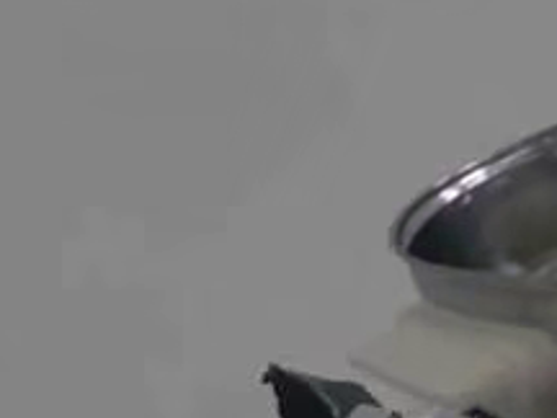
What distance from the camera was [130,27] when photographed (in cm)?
64.5

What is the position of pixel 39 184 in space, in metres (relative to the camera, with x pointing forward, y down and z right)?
(0.649, -0.019, -0.188)

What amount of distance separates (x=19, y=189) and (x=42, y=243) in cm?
4.7

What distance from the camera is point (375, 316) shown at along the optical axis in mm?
735

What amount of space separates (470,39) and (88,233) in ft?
1.100

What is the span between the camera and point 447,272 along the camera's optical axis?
0.369 metres

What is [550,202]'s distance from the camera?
51.5 cm

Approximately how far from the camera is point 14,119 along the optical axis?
0.636 metres

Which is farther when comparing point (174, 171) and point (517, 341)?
point (174, 171)

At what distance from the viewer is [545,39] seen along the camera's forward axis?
0.734 metres

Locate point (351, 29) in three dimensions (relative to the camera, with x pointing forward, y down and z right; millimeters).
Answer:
(689, -139, 52)

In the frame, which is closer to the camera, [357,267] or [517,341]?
[517,341]

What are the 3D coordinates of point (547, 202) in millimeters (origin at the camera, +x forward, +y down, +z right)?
(514, -4, 142)

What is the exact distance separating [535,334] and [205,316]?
0.389 m

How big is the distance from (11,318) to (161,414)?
0.484ft

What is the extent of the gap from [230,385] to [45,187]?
0.224 metres

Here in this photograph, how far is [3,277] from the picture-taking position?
65.4 cm

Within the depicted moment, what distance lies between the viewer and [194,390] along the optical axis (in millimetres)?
708

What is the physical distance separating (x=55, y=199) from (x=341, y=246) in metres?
0.233

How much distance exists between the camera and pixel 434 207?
0.474m
